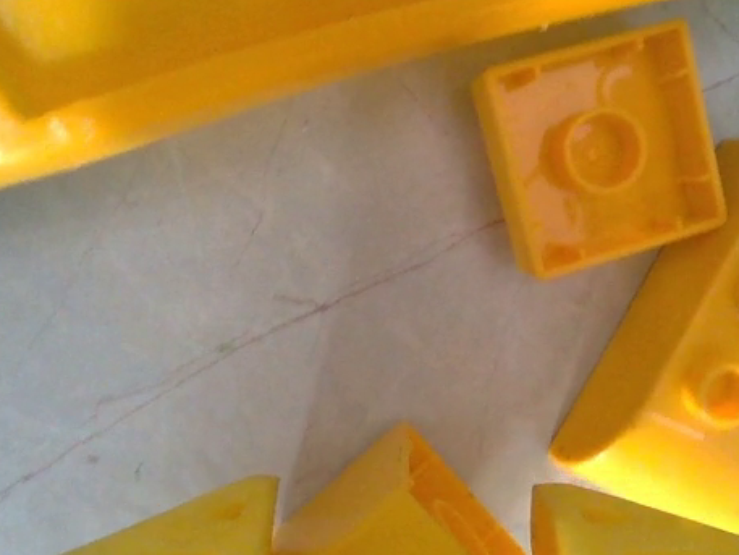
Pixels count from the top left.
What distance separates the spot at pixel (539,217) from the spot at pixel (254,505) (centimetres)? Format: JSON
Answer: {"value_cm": 5.7}
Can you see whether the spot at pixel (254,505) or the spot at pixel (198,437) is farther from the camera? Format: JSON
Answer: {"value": "spot at pixel (198,437)"}
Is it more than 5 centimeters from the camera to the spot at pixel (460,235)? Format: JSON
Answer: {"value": true}
